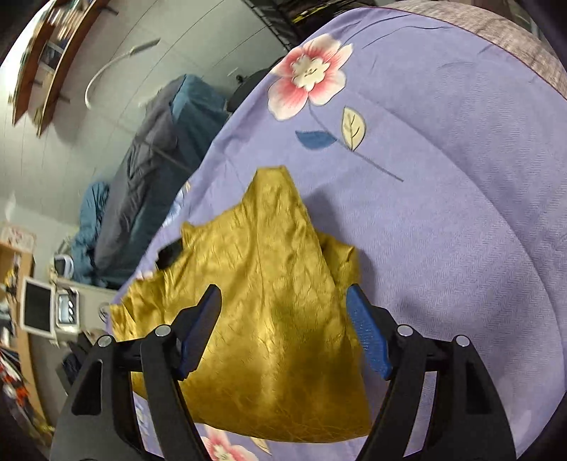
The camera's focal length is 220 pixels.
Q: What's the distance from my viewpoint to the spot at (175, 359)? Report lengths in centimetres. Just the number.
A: 6.2
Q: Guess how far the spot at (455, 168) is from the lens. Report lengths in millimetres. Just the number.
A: 132
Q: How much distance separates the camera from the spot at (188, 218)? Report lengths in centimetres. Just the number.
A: 39.7
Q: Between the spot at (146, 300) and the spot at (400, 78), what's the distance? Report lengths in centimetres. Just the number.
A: 41.8
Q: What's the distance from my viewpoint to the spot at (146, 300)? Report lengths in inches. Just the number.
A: 10.2
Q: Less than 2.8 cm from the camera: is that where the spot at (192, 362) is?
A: No
